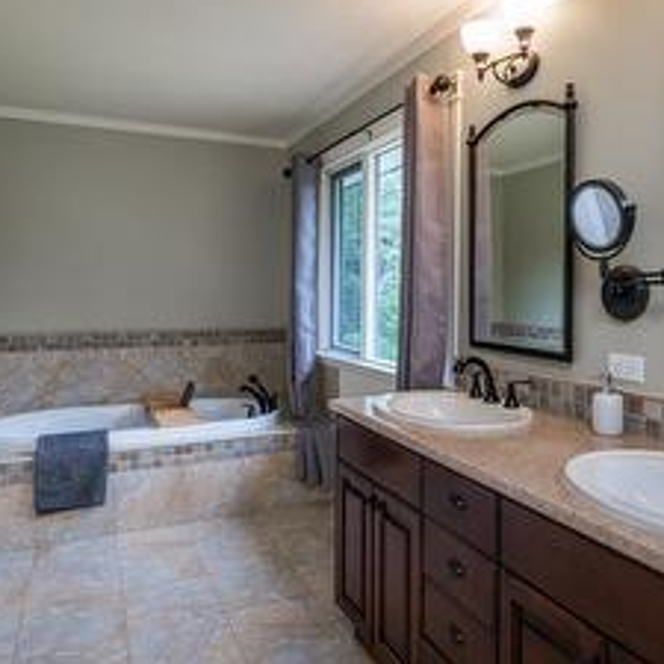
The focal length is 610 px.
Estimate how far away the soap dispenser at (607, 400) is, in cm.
175.8
